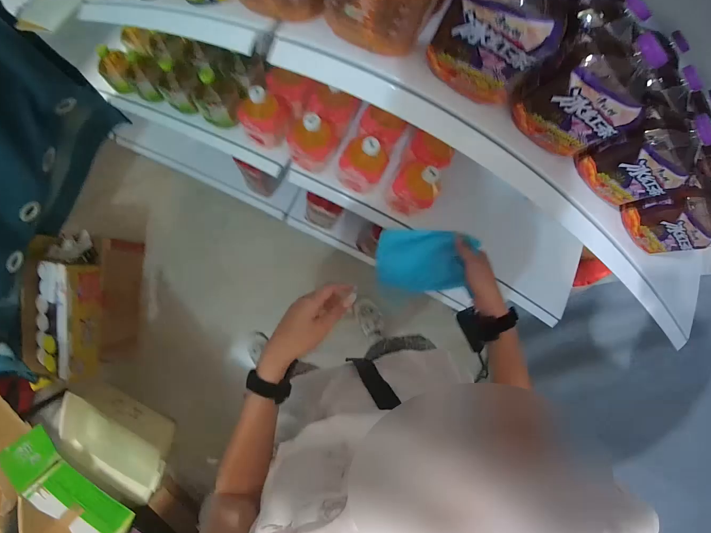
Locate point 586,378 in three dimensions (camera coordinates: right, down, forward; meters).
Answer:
(0.758, 0.346, 0.816)

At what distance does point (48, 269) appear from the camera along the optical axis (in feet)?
2.314

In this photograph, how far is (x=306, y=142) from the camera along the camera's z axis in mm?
622

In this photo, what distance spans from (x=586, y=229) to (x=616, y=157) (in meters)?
0.114

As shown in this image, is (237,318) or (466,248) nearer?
(466,248)

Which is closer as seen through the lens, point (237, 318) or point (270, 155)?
point (270, 155)

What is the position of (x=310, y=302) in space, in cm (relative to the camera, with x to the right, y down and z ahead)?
(-5.9, 4.8, 42.8)

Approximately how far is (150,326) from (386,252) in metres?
1.231

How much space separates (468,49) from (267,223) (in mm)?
1034

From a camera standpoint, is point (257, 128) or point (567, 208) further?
point (257, 128)

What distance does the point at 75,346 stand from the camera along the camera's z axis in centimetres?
73.6

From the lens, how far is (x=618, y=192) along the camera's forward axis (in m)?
0.292

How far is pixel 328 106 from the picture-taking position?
0.641m

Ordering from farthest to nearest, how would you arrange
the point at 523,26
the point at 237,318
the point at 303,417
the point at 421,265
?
1. the point at 237,318
2. the point at 421,265
3. the point at 303,417
4. the point at 523,26

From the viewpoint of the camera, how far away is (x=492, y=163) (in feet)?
1.072

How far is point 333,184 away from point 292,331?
1.469 ft

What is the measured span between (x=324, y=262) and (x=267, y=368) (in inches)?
35.36

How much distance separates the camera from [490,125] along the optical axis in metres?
0.316

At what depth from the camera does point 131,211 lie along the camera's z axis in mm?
1107

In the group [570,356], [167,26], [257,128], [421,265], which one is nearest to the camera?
[167,26]

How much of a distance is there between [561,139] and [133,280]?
55.82 inches

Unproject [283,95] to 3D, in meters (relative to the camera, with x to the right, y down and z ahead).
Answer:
(-0.149, -0.379, 0.637)

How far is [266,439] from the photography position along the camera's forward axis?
36.6 centimetres
